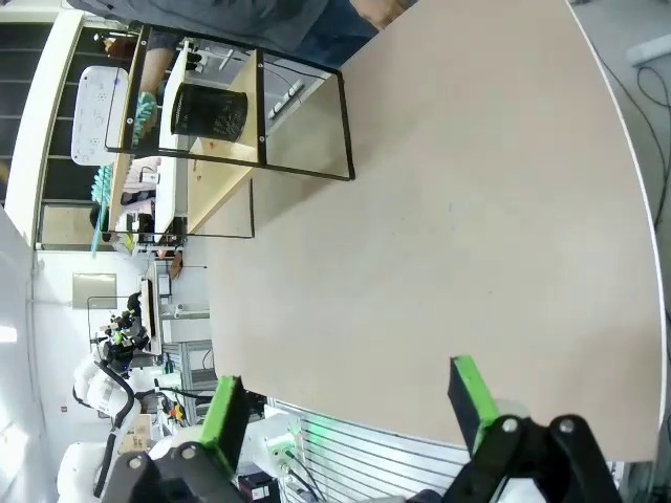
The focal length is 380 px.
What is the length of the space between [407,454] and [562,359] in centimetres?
46.2

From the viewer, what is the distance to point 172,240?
197.76 inches

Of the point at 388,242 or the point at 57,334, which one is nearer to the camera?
the point at 388,242

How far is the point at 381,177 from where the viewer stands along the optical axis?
52.2 centimetres

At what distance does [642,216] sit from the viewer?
0.243 meters

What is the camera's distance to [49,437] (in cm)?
425.2

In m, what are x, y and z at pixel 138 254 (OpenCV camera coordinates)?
(-3.127, -0.067, 5.428)

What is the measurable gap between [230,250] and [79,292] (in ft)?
17.673

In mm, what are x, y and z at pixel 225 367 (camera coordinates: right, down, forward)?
(-332, 328, 1072)

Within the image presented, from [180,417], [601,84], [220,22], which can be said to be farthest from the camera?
[180,417]

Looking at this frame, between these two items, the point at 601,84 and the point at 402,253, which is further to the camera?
the point at 402,253

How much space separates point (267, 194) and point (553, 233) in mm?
638

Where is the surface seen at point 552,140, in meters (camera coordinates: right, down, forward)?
(0.209, -0.114, 0.313)

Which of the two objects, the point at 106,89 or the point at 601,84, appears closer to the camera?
the point at 601,84

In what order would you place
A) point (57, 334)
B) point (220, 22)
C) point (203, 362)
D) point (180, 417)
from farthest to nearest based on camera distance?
1. point (57, 334)
2. point (203, 362)
3. point (180, 417)
4. point (220, 22)

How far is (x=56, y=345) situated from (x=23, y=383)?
1.028m

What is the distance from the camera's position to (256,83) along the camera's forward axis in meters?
0.497

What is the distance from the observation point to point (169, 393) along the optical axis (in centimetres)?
234.0

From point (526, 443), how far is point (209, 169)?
68.8 cm

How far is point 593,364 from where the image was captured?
0.277 metres

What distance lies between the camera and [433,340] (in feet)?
1.451

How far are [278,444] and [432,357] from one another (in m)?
0.710

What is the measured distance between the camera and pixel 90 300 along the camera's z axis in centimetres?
500.7
